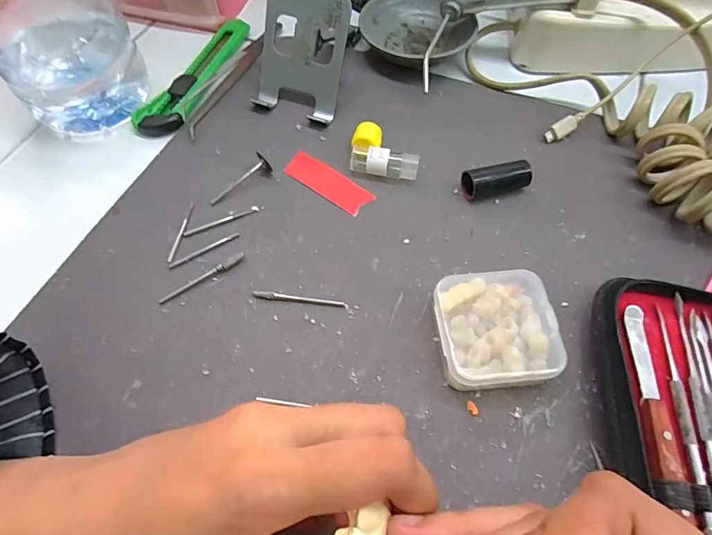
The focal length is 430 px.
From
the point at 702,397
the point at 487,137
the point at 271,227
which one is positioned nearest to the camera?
the point at 702,397

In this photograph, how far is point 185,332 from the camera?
227 millimetres

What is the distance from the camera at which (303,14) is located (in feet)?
0.929

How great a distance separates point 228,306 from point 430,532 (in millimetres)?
151

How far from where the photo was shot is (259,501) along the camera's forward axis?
12.0cm

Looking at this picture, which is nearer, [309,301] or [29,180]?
[309,301]

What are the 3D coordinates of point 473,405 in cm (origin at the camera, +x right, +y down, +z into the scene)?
(5.6, 6.6, 20.7)

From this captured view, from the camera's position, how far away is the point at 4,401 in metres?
0.204

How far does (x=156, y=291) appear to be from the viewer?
0.237 m

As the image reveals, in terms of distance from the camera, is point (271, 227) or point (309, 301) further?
point (271, 227)

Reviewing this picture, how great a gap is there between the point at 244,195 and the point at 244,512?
7.63 inches

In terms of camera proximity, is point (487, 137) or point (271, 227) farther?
point (487, 137)

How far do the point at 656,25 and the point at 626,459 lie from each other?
299 mm

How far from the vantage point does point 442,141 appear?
0.973ft

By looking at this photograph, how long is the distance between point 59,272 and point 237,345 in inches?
4.58

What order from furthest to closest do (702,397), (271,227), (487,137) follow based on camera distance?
(487,137), (271,227), (702,397)

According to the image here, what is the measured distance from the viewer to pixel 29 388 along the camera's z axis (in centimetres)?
20.7

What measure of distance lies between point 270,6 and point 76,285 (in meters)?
0.213

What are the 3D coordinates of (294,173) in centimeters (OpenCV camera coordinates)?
(-4.0, -6.1, 28.1)

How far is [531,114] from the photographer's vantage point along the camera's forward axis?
31.2 centimetres

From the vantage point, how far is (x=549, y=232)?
0.844 ft

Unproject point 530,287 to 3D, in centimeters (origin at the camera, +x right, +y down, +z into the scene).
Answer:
(8.8, 1.0, 21.9)

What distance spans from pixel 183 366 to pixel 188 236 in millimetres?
79
